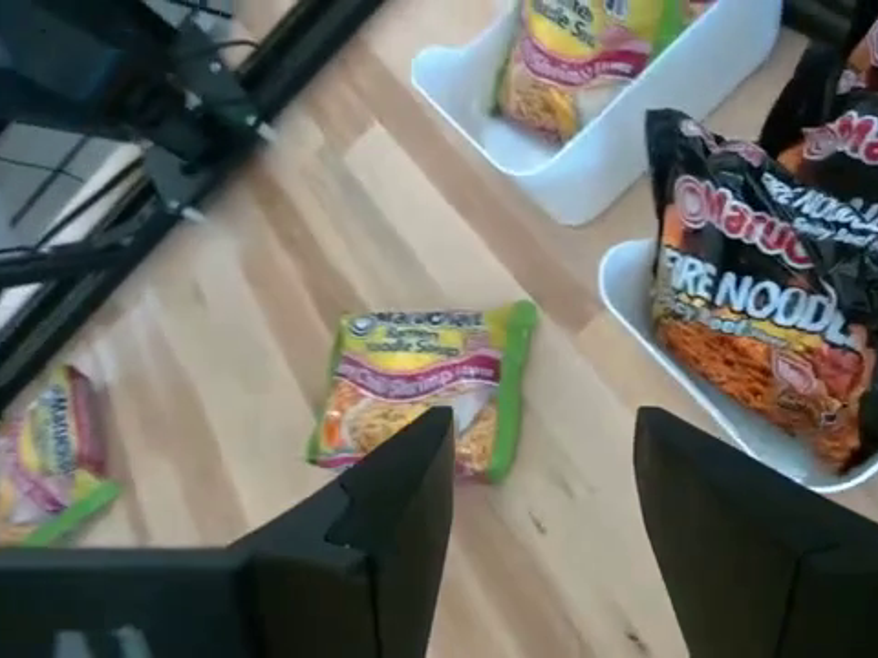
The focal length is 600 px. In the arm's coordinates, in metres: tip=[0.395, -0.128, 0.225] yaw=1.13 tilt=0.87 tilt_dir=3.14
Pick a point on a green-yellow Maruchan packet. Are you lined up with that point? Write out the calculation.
Green-yellow Maruchan packet: pixel (417, 362)
Spot straight below the gripper: (726, 534)
Offset right in the image ≈ -0.157 m
Offset up in the image ≈ 0.103 m
Image right, in the arm's axes = (cos(yaw), sin(yaw)) = (cos(1.13), sin(1.13)) = (0.427, 0.904)
Image up, in the arm's axes = (-sin(yaw), cos(yaw)) = (-0.904, 0.427)
Move = offset right * image right + offset up * image up = -0.157 * (0.427, 0.904) + 0.103 * (-0.904, 0.427) = (-0.160, -0.098) m
Target = tip + move = (0.395, -0.128) + (-0.160, -0.098) = (0.235, -0.226) m
Length of the move = sqrt((-0.160)^2 + (-0.098)^2) = 0.188 m
Lined up (within 0.02 m)? 0.188 >= 0.02, so no
